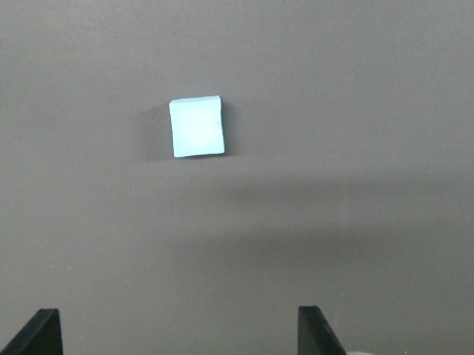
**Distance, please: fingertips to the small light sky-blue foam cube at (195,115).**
I'd put it at 320 millimetres.

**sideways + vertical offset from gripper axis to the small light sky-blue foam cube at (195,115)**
The gripper should go 3 millimetres to the left and 109 millimetres up.

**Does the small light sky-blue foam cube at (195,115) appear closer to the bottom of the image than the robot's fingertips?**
No.

